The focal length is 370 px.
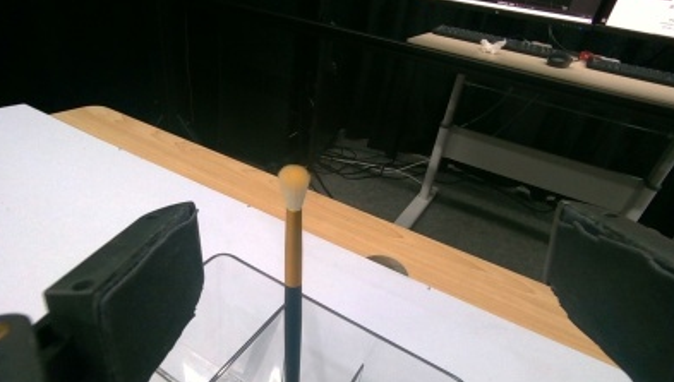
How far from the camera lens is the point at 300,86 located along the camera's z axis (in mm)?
1591

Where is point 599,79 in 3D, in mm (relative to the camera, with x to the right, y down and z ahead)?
(722, -307, 1014)

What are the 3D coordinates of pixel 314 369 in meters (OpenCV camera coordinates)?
(-0.011, 0.088, 0.183)

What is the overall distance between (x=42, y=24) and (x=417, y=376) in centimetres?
142.3

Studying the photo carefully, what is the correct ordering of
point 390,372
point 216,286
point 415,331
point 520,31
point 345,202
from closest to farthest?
point 390,372 < point 216,286 < point 415,331 < point 520,31 < point 345,202

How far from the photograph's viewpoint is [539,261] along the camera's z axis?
154.9 cm

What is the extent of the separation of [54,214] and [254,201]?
0.191 meters

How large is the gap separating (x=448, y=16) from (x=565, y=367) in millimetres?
1775

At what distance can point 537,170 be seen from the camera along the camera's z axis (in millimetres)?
1515

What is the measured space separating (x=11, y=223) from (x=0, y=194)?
53 mm

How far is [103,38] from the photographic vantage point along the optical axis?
4.103 feet

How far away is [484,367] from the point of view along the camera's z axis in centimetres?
27.0

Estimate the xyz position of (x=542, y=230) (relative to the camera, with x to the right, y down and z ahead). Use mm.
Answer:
(978, 188, 1758)

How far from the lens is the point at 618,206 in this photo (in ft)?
4.660

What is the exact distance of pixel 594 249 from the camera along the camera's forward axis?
0.075 metres

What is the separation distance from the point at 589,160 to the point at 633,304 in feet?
5.700

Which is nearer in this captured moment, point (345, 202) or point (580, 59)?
point (580, 59)

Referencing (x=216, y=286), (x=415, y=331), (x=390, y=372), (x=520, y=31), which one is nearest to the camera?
(x=390, y=372)

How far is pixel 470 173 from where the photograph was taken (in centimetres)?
204.7

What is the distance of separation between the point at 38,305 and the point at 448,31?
1349 millimetres

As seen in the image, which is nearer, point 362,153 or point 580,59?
point 580,59

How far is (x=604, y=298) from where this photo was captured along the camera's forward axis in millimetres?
72

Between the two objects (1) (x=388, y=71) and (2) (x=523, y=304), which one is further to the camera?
(1) (x=388, y=71)
